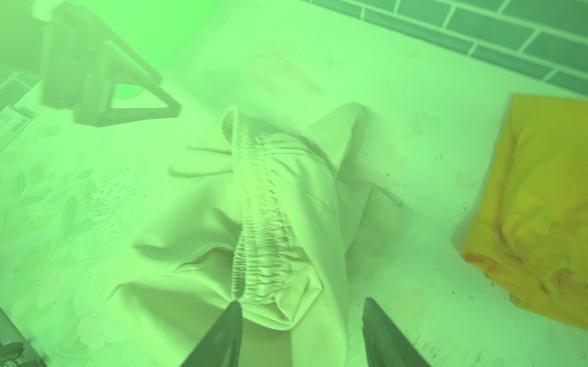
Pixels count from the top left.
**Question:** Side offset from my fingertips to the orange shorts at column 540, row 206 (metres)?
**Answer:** right by 0.283

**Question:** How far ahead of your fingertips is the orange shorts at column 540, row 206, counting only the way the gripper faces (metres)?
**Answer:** 0.141

